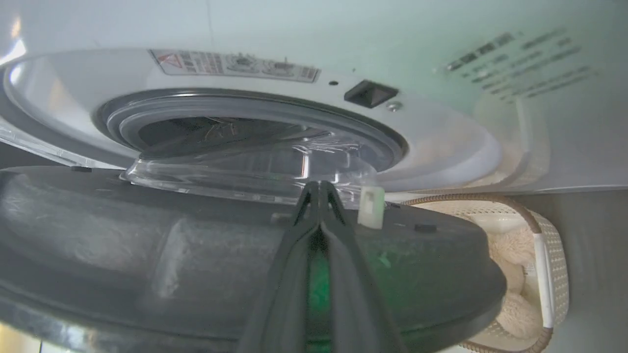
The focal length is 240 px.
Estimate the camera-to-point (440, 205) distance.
44.7 cm.

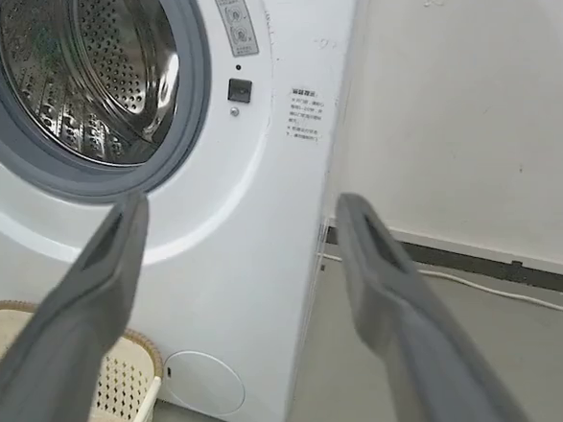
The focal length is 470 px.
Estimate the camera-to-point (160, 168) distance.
50.7 cm.

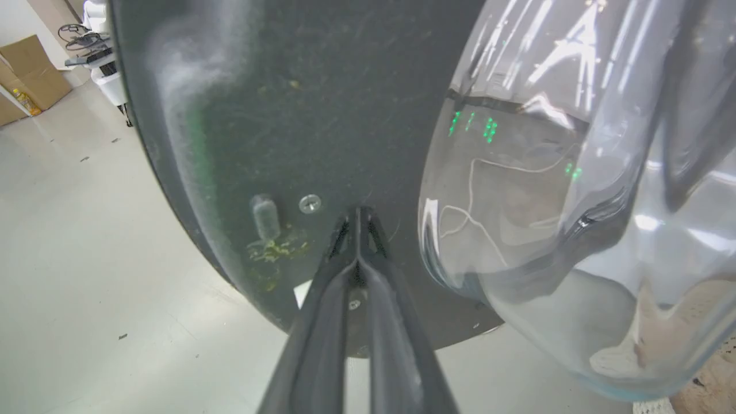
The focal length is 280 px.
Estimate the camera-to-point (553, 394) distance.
44.6 cm.

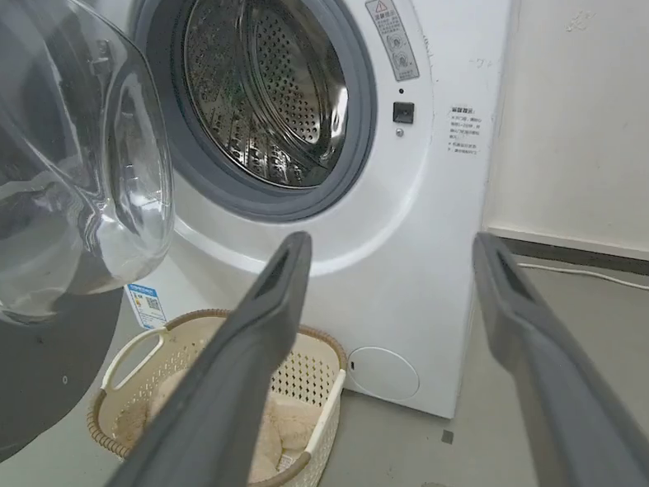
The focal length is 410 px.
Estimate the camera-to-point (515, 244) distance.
97.9 cm.

